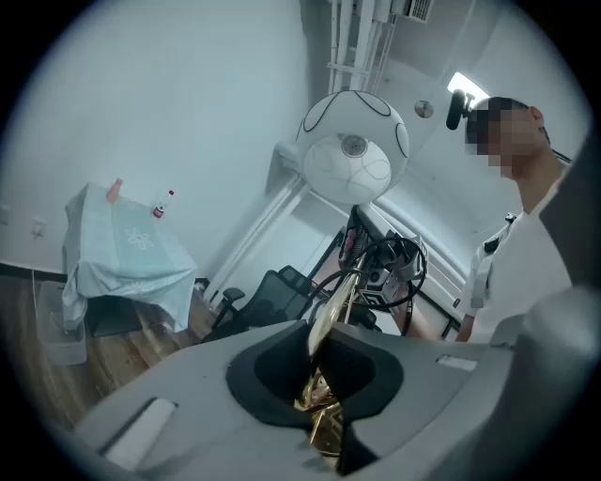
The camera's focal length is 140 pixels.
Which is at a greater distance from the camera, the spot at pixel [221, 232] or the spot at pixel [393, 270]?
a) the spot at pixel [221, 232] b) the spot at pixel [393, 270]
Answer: a
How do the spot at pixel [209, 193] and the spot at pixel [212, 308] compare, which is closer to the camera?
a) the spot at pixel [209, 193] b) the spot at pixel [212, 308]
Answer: a
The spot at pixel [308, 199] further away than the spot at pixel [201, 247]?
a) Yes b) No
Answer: a
